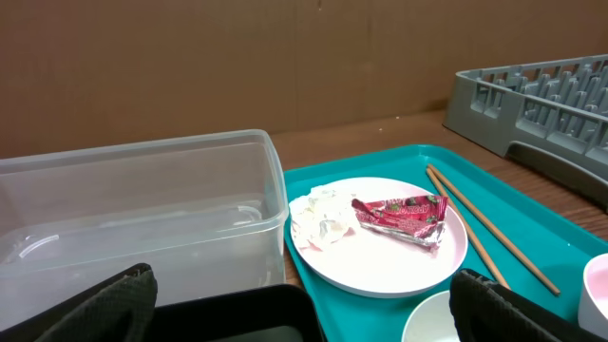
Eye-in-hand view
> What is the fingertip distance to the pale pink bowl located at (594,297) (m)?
0.253 m
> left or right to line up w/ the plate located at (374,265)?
right
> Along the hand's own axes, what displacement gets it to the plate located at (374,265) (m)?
right by 0.070 m, down by 0.147 m, forward by 0.165 m
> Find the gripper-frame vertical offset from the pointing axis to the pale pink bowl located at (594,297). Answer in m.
down by 0.108 m
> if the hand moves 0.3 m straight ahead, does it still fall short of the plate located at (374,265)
nope
